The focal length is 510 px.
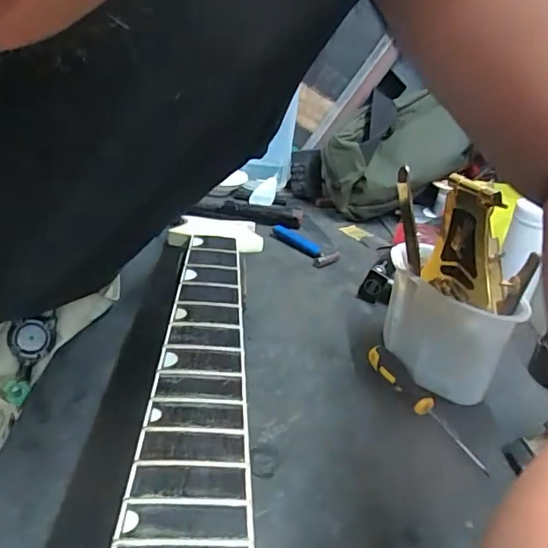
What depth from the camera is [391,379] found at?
460mm

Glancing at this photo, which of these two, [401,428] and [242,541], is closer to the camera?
[242,541]

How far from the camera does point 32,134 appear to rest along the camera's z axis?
16.91 inches

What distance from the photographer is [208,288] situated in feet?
1.239

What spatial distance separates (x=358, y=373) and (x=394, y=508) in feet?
0.480

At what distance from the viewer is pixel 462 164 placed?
2.539ft

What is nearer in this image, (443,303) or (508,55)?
(508,55)

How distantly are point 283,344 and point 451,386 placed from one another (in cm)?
16.2

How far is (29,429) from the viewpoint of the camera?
1.216 feet

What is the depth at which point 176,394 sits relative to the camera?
0.270m

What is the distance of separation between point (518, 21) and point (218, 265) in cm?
26.5

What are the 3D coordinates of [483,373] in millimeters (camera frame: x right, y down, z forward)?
(180, 85, 436)

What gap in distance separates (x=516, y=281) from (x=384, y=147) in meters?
0.439

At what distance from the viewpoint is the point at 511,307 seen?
0.445m

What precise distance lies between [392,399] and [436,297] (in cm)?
9.8

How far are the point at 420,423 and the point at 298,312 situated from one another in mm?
193

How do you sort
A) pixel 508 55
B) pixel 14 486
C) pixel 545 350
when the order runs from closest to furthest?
pixel 508 55 → pixel 14 486 → pixel 545 350

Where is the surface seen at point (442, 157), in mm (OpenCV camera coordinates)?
(254, -175, 770)

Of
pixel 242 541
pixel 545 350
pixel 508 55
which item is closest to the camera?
pixel 242 541

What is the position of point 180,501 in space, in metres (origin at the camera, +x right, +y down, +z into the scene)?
(-0.039, 0.094, 0.209)

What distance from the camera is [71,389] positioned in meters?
0.411

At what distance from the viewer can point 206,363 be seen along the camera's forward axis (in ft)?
0.974
